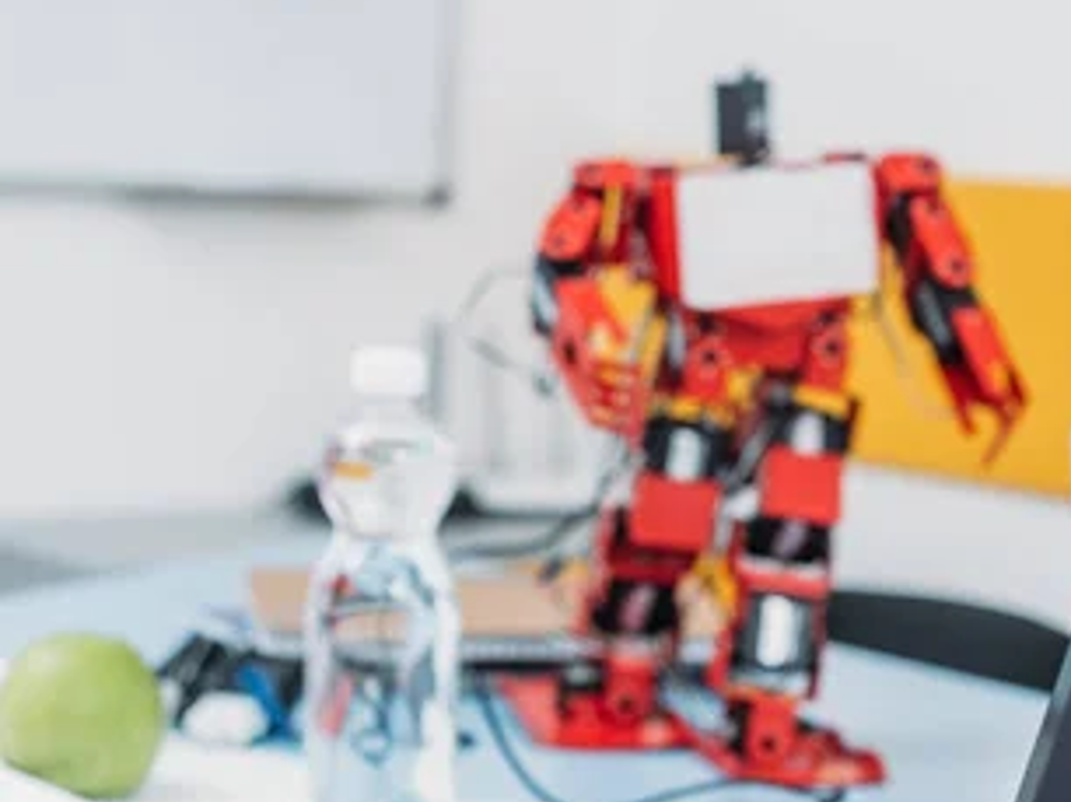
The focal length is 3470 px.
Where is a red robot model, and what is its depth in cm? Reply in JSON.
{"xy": [740, 425], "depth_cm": 182.1}
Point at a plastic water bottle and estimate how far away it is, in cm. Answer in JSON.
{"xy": [383, 611], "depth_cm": 170.5}
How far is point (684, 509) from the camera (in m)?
1.802
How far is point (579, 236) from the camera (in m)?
1.774
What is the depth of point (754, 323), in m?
1.775
